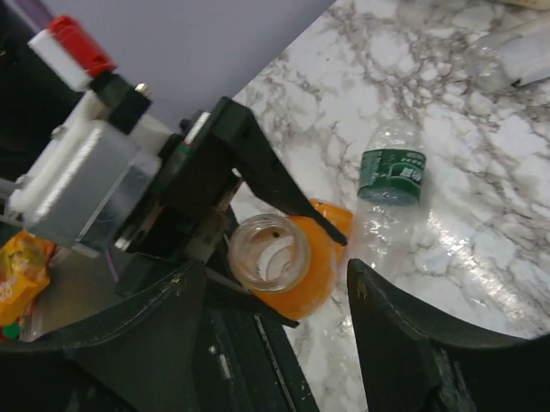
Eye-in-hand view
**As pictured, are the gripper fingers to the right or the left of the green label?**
left

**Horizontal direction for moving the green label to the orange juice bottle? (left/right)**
left

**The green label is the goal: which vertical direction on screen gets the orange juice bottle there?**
up

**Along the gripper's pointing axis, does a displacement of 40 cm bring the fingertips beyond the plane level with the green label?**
yes

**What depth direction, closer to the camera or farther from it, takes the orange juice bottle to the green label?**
farther

